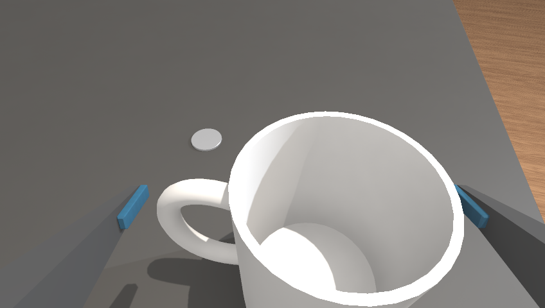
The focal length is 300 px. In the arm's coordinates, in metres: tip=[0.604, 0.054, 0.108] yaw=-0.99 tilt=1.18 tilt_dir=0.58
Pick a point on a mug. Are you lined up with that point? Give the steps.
Mug: pixel (329, 215)
Where the gripper would land if lowered straight down: (286, 275)
Error right in the picture ≈ 0.026 m
Error up in the picture ≈ 0.031 m
Picture right, in the arm's axes = (cos(yaw), sin(yaw)) = (cos(-0.99), sin(-0.99)) = (0.549, -0.836)
Picture up, in the arm's axes = (-sin(yaw), cos(yaw)) = (0.836, 0.549)
Move = error right × picture right + error up × picture up = 0.026 × (0.549, -0.836) + 0.031 × (0.836, 0.549) = (0.040, -0.005) m
Goal = tip + move = (0.604, 0.054) + (0.040, -0.005) = (0.644, 0.049) m
Length of the move = √(0.040² + (-0.005)²) = 0.040 m
Lined up (within 0.02 m)? 0.040 ≥ 0.02, so no
